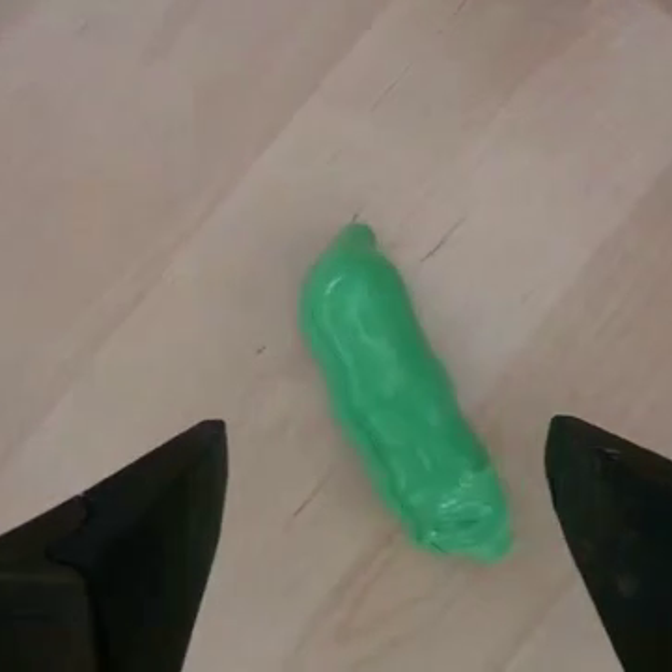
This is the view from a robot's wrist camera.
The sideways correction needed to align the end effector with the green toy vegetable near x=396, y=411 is 0.3 in right.
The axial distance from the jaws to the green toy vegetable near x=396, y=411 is 1.2 in.
